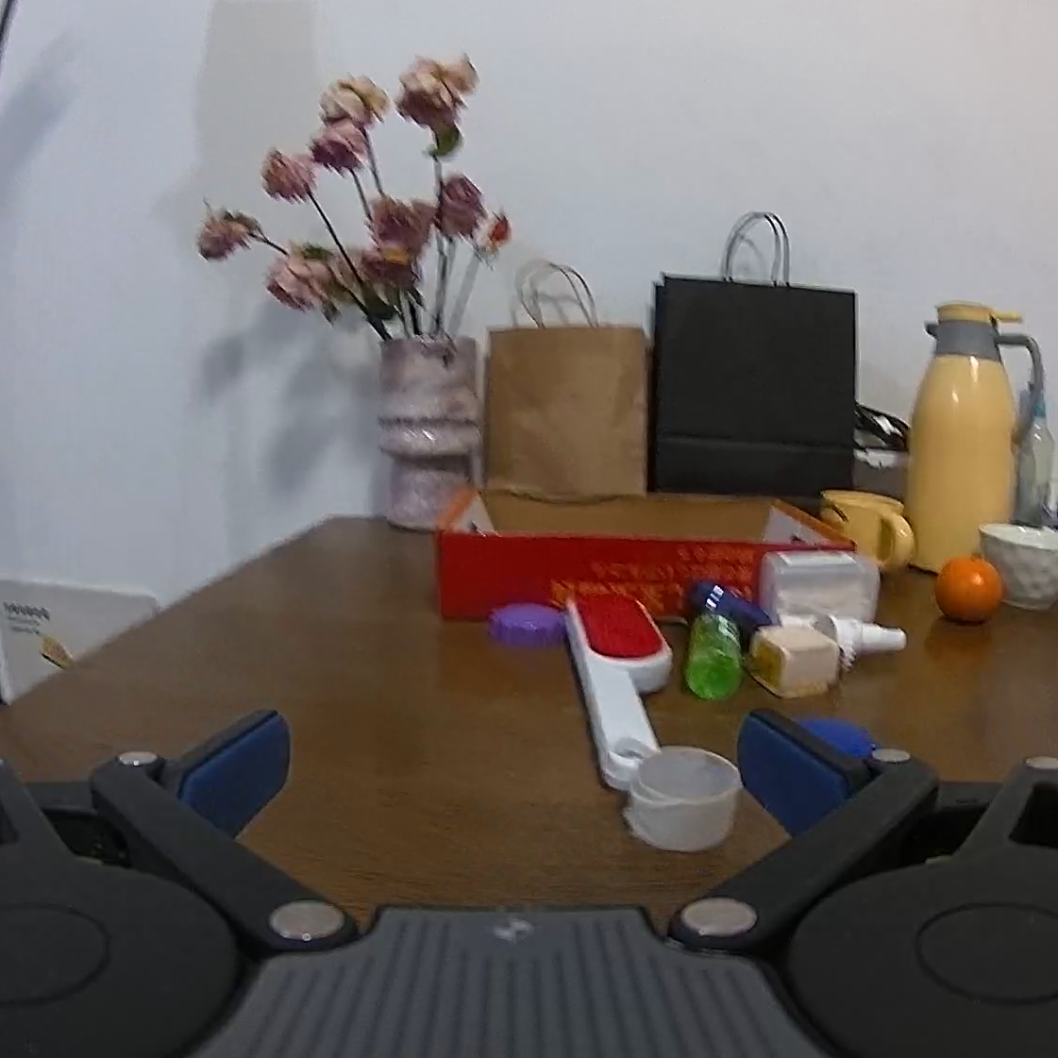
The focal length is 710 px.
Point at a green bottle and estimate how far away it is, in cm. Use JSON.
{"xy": [711, 672], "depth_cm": 39.8}
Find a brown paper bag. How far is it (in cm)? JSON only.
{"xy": [564, 399], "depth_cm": 87.0}
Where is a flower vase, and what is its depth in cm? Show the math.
Pixel: (428, 378)
Endpoints: (380, 435), (479, 432)
Apparent size = sqrt((479 - 380)^2 + (435 - 432)^2) = 99 px
True size: about 12.2 cm
Depth = focal length * true size / apparent size = 710 * 12.2 / 99 = 87.5 cm
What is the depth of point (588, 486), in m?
0.868
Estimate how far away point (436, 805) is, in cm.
29.2
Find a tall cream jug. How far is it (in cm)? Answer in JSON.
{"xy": [968, 425], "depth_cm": 65.0}
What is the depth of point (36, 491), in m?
1.056
